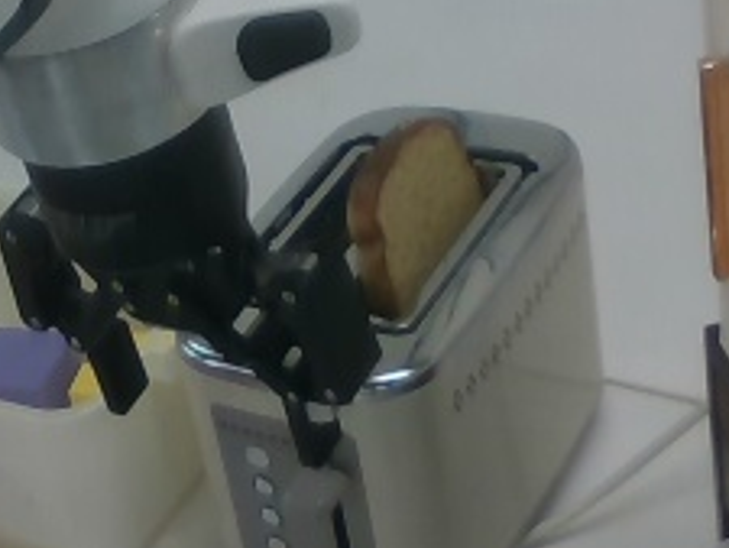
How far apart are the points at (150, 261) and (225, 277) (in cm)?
3.3
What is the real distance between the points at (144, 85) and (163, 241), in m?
0.07
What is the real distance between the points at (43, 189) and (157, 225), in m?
0.04
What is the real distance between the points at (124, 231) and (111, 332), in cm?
12.2
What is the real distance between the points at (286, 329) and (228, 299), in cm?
3.1
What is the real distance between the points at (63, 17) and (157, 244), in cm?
10.2
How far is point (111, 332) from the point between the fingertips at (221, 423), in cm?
5.7
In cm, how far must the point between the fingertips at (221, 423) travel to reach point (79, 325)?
7.1
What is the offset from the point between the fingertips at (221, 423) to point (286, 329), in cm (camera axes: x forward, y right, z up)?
-6.0, 2.0, 4.1
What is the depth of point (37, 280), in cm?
76.9
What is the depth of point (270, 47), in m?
0.65
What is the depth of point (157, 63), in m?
0.63
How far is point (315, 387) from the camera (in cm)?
72.3
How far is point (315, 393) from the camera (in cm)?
72.6
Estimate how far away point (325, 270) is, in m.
0.69
